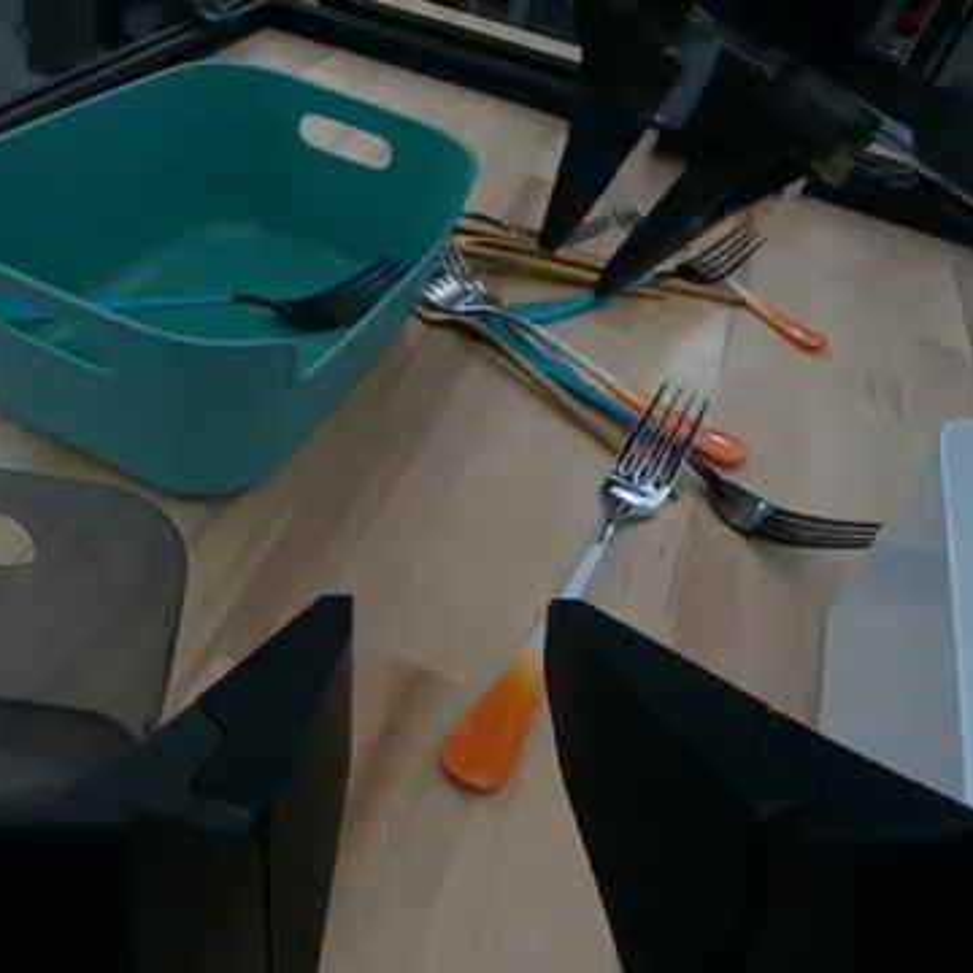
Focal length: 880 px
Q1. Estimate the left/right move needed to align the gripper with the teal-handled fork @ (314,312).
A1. Estimate: 4.2 cm left.

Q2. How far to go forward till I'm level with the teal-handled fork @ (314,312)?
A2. 30.1 cm more.

